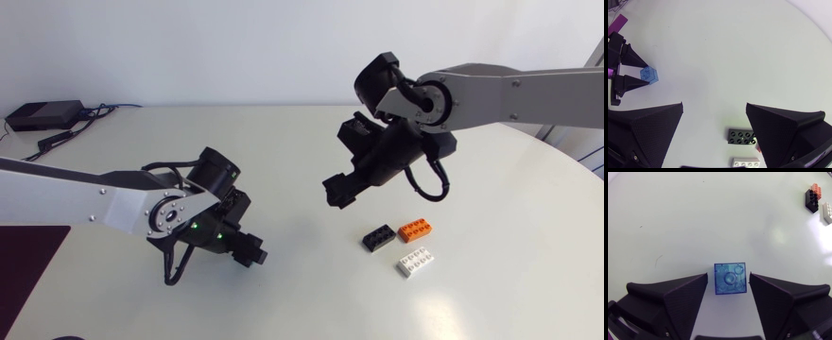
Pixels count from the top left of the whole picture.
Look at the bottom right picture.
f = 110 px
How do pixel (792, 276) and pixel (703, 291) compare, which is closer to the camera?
Pixel (703, 291).

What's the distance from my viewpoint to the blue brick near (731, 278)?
About 11.4 centimeters.

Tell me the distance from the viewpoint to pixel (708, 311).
About 13.1 centimeters.

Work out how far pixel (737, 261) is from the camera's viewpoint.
About 14.3 centimeters.

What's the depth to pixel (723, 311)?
About 13.2 centimeters.

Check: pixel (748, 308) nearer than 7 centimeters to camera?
No.

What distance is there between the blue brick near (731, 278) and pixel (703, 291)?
About 3.7 centimeters.

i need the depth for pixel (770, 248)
About 14.7 centimeters.

